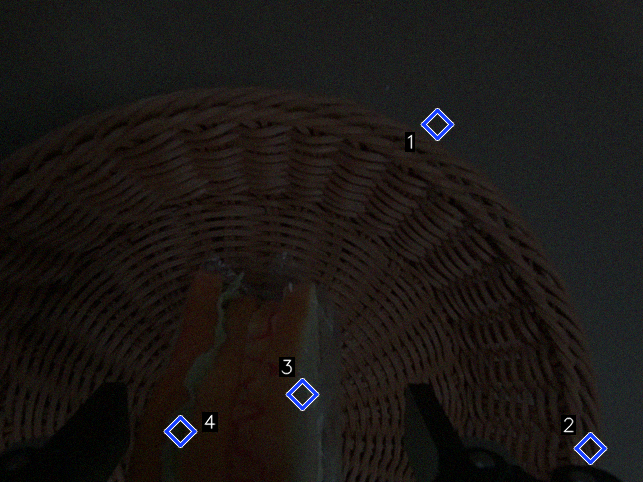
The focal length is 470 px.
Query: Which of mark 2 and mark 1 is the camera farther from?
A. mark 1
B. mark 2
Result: A. mark 1
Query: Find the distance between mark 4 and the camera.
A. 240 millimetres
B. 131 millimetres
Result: B. 131 millimetres
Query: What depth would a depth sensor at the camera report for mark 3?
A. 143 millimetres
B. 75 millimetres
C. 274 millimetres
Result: A. 143 millimetres
